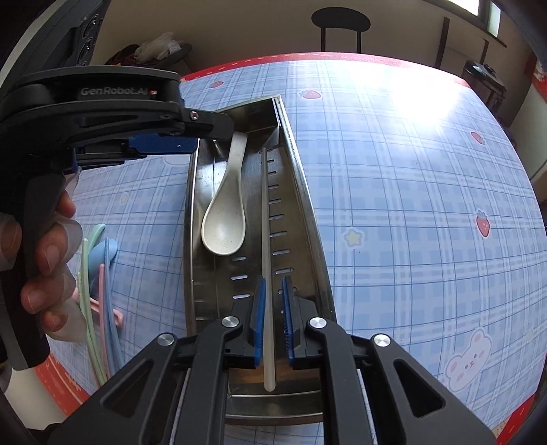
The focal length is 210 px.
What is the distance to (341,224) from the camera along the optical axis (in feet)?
0.570

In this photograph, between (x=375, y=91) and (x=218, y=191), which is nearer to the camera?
(x=218, y=191)

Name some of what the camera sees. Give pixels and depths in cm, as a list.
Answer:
- chopstick [266, 246]: 17.5 cm
- tray [307, 219]: 13.7 cm

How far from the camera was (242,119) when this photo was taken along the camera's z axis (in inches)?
8.45

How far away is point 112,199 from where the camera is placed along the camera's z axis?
0.248m

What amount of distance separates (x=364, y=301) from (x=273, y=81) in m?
0.329

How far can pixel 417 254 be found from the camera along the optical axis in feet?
0.492

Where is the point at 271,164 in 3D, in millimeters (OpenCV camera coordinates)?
(-1, -63, 203)

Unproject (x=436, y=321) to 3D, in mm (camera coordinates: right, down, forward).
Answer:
(139, 79, 124)

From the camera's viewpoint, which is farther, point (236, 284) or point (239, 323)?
point (236, 284)

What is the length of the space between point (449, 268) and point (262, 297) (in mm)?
171

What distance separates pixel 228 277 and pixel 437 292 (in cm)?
18.3

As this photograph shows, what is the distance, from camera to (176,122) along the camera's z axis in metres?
0.097

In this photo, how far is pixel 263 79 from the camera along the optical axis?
287 millimetres

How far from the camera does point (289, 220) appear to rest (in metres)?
0.181

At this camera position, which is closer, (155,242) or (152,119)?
(152,119)

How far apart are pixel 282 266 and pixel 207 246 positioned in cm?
6.2

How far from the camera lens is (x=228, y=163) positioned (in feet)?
0.635
